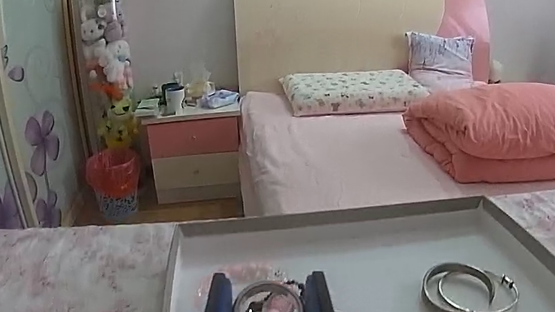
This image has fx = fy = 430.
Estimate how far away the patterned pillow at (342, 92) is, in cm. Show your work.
Physical size ≈ 66.6 cm
Endpoints: (285, 95), (427, 89)
Apparent size = √((427 - 285)² + (95 - 89)²) = 142 px
Depth = focal length · physical size / apparent size = 430 · 66.6 / 142 = 201.7 cm
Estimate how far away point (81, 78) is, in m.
2.125
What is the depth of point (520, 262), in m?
0.350
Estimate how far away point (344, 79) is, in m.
2.033
